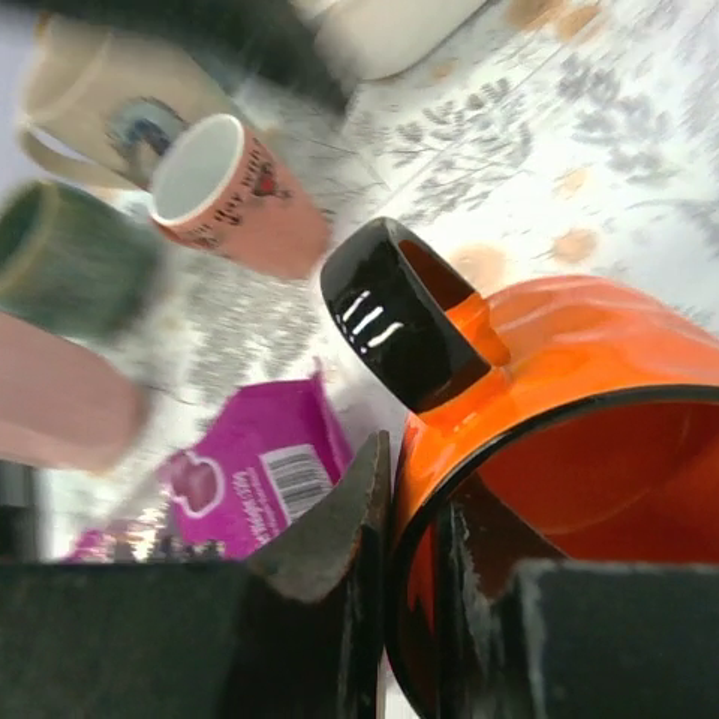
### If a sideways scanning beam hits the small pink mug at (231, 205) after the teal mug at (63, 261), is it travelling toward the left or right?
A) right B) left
A)

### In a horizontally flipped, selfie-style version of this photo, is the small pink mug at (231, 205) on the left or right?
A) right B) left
A)

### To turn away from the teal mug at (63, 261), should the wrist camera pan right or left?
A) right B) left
A)

